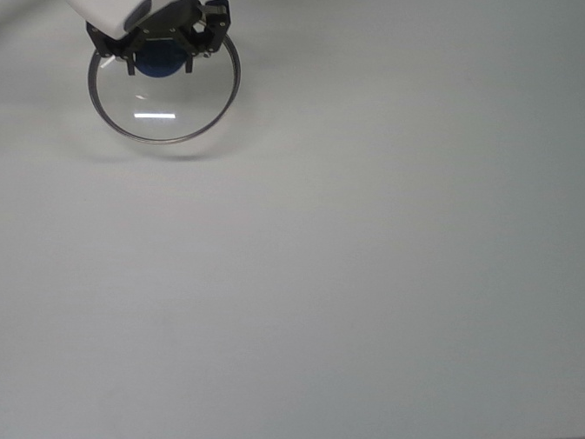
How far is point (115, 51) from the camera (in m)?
0.787
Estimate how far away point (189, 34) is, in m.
0.774
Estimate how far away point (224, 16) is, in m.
0.742
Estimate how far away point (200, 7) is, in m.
0.743
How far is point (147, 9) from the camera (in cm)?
63.5
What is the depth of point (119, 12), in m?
0.617
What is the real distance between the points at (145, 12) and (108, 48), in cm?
14.3
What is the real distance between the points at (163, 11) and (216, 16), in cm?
8.4
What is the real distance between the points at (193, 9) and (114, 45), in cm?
11.3
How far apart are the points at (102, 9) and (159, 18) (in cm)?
7.8
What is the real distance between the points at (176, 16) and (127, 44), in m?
0.091
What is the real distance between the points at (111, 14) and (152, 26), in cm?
8.3
